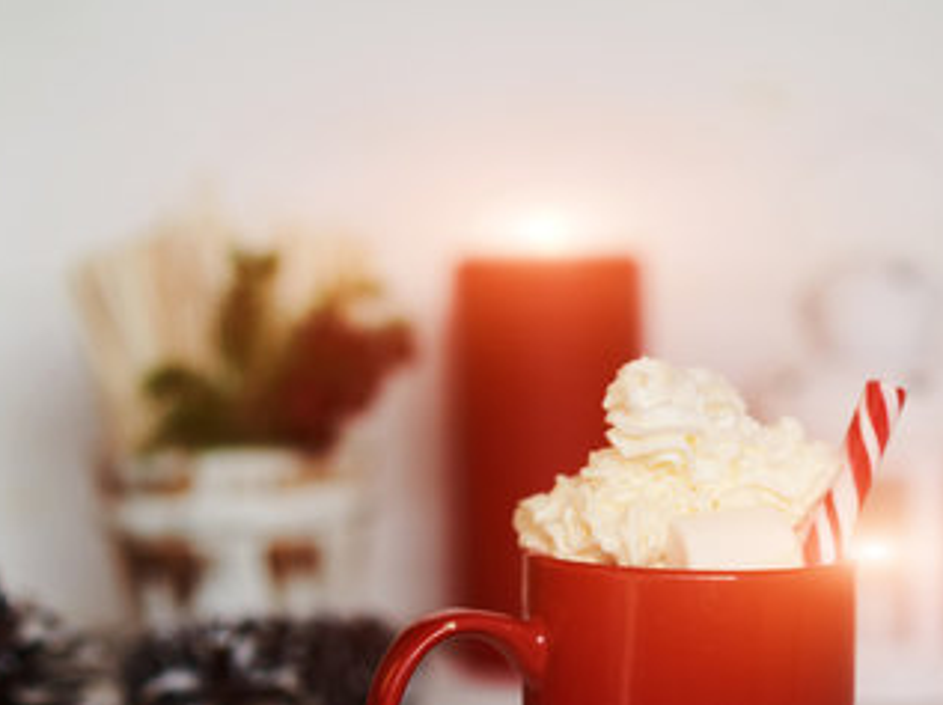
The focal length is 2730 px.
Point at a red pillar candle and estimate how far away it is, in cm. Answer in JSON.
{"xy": [525, 397], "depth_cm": 94.7}
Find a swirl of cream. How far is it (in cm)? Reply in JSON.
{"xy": [670, 468], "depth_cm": 67.9}
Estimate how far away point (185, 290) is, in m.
0.920
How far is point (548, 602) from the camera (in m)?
0.679
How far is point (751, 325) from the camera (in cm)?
102.9
